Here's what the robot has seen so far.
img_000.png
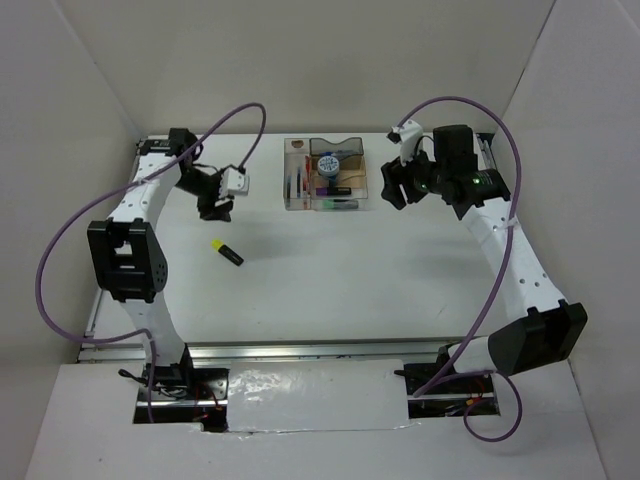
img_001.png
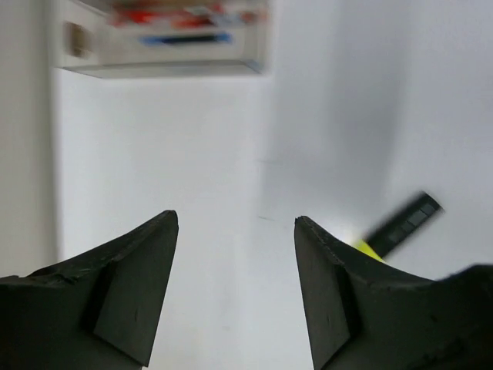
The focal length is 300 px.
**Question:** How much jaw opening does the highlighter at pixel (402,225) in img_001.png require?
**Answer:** ~25 mm.

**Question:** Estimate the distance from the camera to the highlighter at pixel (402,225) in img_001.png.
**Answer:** ~286 mm.

